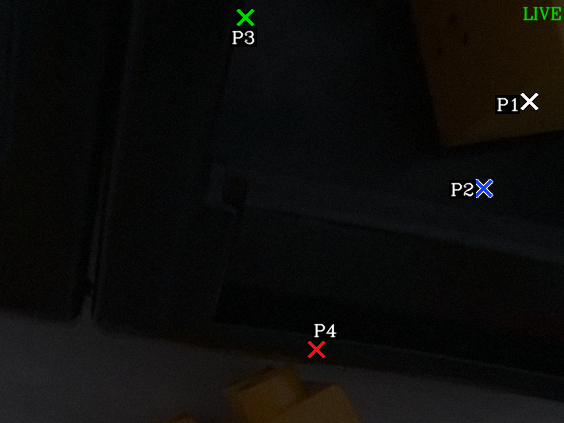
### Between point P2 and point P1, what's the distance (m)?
Around 0.027 m.

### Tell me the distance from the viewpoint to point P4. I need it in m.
Around 0.096 m.

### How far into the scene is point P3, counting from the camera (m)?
Around 0.136 m.

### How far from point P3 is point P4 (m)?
Around 0.067 m.

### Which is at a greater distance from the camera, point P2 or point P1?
Point P2.

